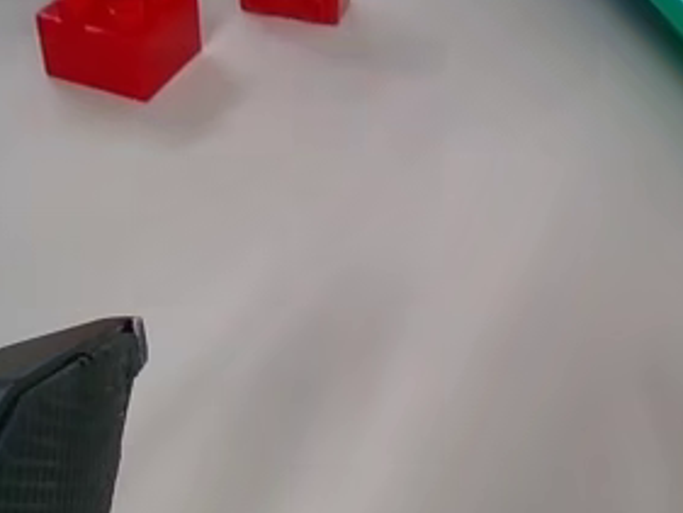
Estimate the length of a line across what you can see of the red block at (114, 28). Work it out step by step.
True size ≈ 4.2 cm
Edge pixels: (42, 10), (200, 50)
Size in pixels = √((200 - 42)² + (50 - 10)²) = 163 px
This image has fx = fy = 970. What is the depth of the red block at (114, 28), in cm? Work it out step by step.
Distance = focal length × true size / size in pixels = 970 × 4.2 / 163 = 25.0 cm
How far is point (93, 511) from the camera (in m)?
0.087
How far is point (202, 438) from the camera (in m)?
0.179
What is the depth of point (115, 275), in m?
0.209
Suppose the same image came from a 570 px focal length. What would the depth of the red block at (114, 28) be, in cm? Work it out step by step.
Distance = focal length × true size / size in pixels = 570 × 4.2 / 163 = 14.7 cm
